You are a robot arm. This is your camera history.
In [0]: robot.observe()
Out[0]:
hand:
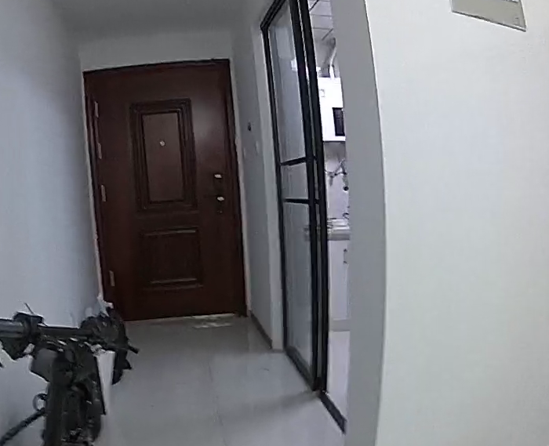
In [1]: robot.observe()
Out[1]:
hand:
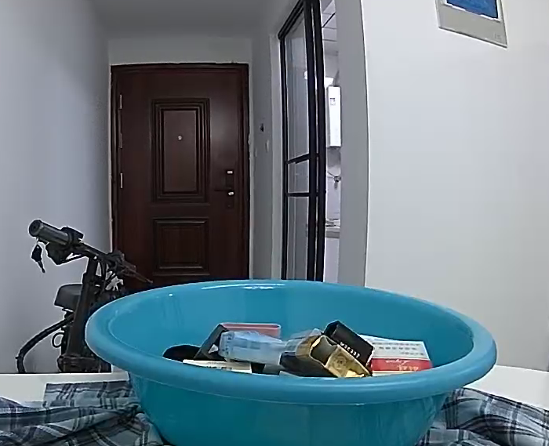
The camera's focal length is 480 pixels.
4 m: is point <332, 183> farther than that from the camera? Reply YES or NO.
NO
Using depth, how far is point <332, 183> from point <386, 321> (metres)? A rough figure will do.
approx. 2.1 m
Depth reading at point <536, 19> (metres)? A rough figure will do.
approx. 1.7 m
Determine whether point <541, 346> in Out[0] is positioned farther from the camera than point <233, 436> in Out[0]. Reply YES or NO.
NO
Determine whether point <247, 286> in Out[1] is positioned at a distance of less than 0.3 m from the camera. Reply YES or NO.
NO
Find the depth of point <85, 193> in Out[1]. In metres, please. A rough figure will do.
approx. 3.0 m
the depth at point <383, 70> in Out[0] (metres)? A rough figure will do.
approx. 1.4 m
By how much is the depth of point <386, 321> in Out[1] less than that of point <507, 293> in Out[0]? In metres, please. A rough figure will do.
1.0 m
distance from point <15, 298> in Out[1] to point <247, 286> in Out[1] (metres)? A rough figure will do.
approx. 1.4 m
